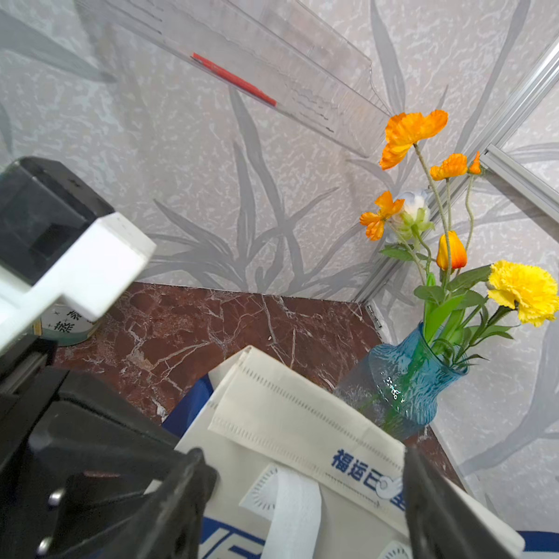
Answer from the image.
The side-to-side move that centers the gripper on the vase located at (x=392, y=387) is 4.8 inches to the right.
